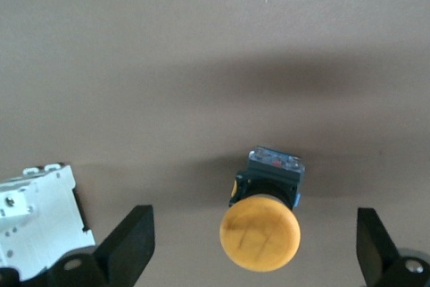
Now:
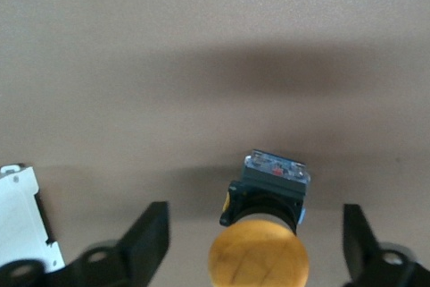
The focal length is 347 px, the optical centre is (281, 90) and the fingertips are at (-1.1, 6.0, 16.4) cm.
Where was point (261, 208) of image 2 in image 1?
[262, 190]
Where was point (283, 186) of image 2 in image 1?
[281, 175]
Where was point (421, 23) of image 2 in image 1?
[394, 36]
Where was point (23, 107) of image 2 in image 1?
[62, 115]
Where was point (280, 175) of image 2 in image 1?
[279, 166]
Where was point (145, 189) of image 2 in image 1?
[166, 182]
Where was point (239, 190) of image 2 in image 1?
[244, 178]
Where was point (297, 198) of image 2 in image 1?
[293, 184]
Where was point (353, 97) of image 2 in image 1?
[340, 99]
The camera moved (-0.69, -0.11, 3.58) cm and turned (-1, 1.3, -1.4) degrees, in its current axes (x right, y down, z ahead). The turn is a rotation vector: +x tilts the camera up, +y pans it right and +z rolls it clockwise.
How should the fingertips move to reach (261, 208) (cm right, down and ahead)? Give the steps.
Match in image 1: (262, 190)
Lens distortion: small
Corrected for the turn = (262, 190) rotated by (1, -1.3, 1.4) degrees = (252, 183)
Disparity in y = 183 - 208 = -25 px
Pixels from centre = 183 - 90 = 93 px
Depth = (focal length × move down - pixels from centre × move ahead) / disparity = (347 × (-0.11) - 93 × 3.58) / (-25) = (-38.17 - 332.94) / (-25) = -371.11 / (-25) = 14.8 cm
Right of the camera = (x - centre x) × depth / focal length = (261 - 281) × 14.8 / 347 = -0.9 cm
Down from the camera = (y - centre y) × depth / focal length = (208 - 90) × 14.8 / 347 = 5.0 cm
Offset = (right, down, depth) - fingertips = (-0.9, 5.0, 14.8) - (-1.1, 6.0, 16.4) = (0.2, -1.0, -1.6) cm
If I closed now, would that point be between the fingertips? maybe
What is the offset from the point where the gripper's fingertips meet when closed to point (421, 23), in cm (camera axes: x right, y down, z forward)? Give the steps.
Match in image 1: (394, 36)
Lens distortion: small
Corrected for the turn = (394, 36) rotated by (1, -1.3, 1.4) degrees = (387, 33)
Disparity in x = 387 - 421 = -34 px
Pixels from centre = 387 - 281 = 106 px
Depth = (focal length × move right - pixels from centre × move ahead) / disparity = (347 × (-0.69) - 106 × 3.58) / (-34) = (-239.43 - 379.48) / (-34) = -618.91 / (-34) = 18.2 cm
Right of the camera = (x - centre x) × depth / focal length = (421 - 281) × 18.2 / 347 = 7.3 cm
Down from the camera = (y - centre y) × depth / focal length = (23 - 90) × 18.2 / 347 = -3.5 cm
Offset = (right, down, depth) - fingertips = (7.3, -3.5, 18.2) - (-1.1, 6.0, 16.4) = (8.4, -9.5, 1.8) cm
If I closed now, would that point be between the fingertips? no
